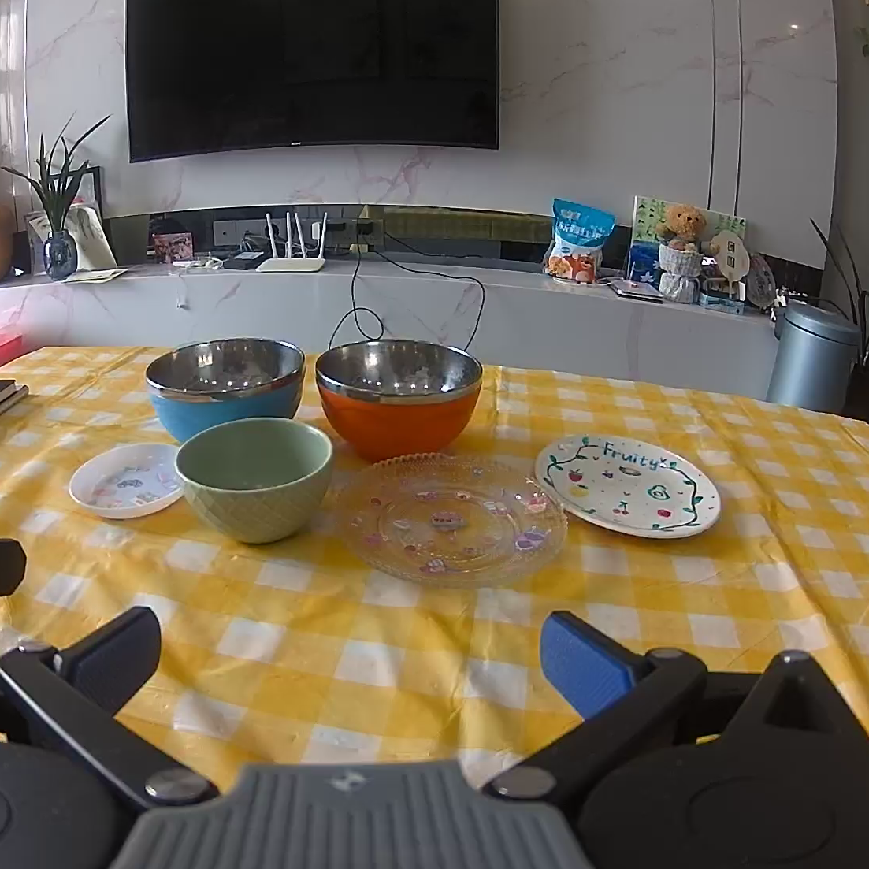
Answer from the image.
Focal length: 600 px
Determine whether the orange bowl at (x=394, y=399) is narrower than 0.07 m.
nope

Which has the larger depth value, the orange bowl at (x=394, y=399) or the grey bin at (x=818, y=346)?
the grey bin

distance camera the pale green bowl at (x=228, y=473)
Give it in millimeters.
around 394 mm

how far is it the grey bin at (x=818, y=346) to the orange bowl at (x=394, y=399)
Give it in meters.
around 1.453 m

